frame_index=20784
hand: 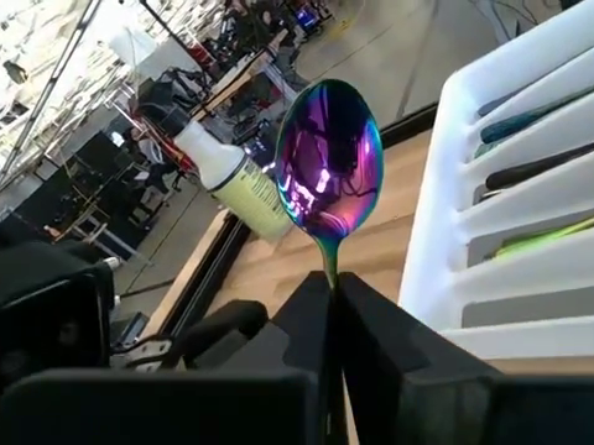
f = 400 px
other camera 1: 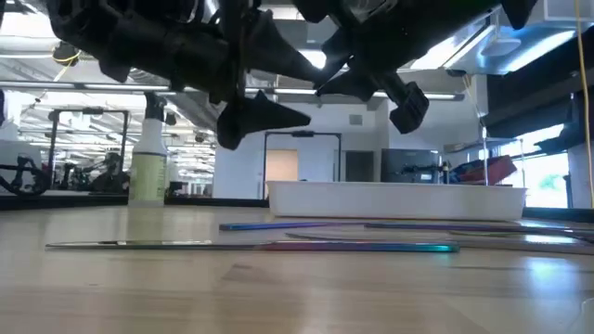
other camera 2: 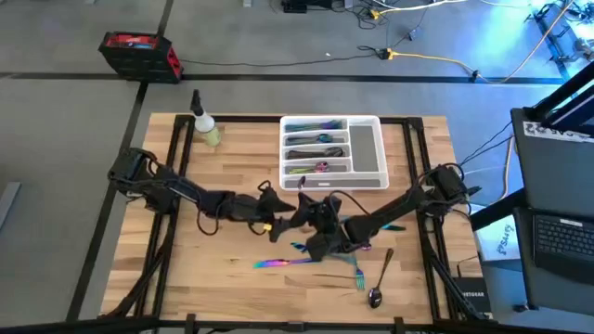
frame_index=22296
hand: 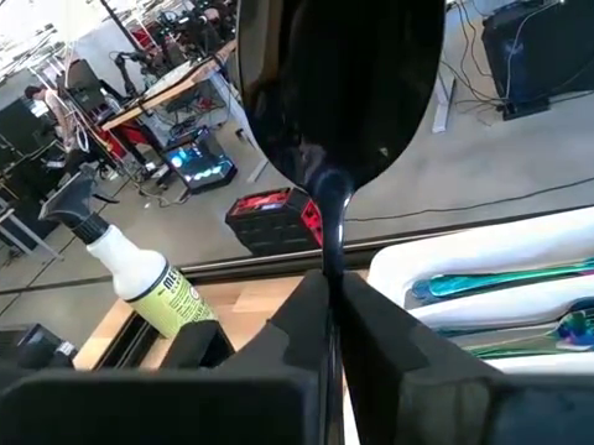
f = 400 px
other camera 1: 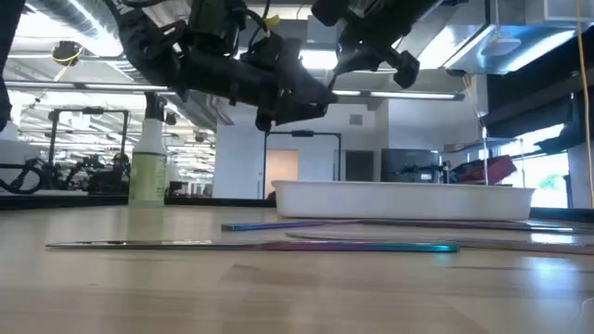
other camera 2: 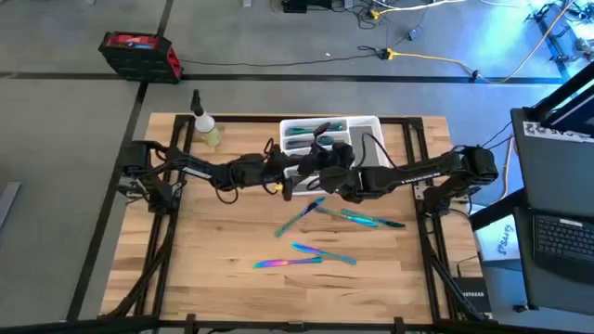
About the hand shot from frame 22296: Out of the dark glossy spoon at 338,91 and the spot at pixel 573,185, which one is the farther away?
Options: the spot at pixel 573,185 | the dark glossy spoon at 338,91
the spot at pixel 573,185
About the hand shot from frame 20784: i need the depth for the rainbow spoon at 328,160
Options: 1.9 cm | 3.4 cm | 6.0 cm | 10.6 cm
10.6 cm
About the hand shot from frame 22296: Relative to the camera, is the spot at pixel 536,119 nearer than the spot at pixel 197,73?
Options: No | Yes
Yes
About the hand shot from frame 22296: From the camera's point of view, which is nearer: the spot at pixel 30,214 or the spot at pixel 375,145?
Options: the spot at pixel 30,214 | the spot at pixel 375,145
the spot at pixel 375,145
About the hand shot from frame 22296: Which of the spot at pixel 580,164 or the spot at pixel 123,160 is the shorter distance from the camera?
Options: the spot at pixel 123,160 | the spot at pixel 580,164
the spot at pixel 580,164
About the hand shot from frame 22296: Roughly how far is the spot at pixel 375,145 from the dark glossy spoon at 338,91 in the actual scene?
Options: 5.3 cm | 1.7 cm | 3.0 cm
1.7 cm
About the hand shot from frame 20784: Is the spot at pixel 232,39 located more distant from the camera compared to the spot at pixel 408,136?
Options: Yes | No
Yes
